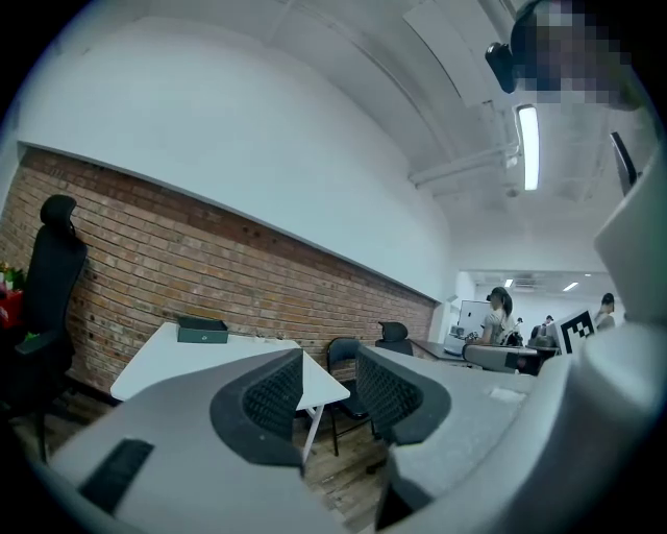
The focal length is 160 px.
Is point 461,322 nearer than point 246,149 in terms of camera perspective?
No

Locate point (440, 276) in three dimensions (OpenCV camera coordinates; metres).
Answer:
(1.847, 0.173, 2.428)

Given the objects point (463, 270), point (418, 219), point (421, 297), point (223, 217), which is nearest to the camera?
point (223, 217)

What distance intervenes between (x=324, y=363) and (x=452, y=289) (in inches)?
110.86

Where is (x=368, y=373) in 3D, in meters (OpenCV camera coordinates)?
(0.023, 0.072, 0.093)

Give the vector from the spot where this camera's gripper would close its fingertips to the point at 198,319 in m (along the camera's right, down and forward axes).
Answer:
(-0.733, 0.230, 0.561)

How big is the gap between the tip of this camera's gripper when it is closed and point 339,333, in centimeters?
130.8

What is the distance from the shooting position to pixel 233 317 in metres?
0.83

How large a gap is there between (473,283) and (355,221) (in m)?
5.68

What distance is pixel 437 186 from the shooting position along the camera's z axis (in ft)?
7.27

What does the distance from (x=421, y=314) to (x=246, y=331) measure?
8.157ft

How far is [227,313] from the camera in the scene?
2.659 ft

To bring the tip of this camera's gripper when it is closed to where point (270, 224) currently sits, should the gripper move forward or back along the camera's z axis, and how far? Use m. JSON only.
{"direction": "forward", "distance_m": 0.740}

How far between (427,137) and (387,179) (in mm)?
937

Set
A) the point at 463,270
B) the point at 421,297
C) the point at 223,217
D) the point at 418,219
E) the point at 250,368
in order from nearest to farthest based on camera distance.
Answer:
the point at 250,368, the point at 223,217, the point at 418,219, the point at 421,297, the point at 463,270

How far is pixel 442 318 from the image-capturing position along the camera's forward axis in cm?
255.5

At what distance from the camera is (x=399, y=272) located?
1595mm

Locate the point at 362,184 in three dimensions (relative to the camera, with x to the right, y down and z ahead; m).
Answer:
(0.245, -0.715, 1.254)

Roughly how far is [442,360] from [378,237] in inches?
54.58

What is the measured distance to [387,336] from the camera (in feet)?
3.66

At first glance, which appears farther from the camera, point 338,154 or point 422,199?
point 422,199

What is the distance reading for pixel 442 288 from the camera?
2.51 meters

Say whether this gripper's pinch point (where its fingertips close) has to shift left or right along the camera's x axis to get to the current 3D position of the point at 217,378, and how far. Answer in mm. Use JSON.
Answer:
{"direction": "left", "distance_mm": 65}

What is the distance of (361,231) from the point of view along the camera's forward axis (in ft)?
4.09

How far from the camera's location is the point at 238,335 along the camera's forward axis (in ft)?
2.74

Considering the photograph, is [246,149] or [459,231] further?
[459,231]

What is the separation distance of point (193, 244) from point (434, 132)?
2583 mm
